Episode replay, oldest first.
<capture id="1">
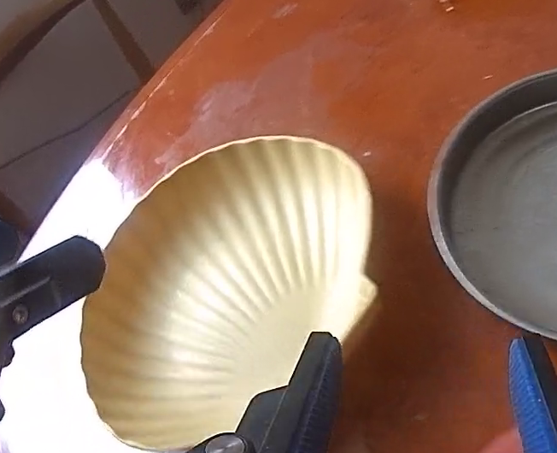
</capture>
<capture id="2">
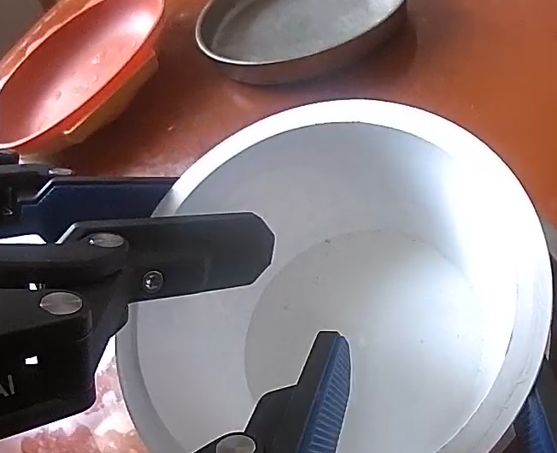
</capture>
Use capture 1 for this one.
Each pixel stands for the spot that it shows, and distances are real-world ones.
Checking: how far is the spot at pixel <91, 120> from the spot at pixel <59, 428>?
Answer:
889 mm
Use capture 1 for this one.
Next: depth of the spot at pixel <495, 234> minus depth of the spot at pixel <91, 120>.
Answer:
-836 mm
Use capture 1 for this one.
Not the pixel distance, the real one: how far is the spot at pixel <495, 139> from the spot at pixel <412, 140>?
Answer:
44 mm
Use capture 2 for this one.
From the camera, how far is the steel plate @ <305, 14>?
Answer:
334 mm
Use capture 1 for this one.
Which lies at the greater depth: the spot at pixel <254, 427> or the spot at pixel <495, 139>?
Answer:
The spot at pixel <495, 139>
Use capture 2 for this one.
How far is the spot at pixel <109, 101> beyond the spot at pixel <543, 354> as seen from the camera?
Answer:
207 mm
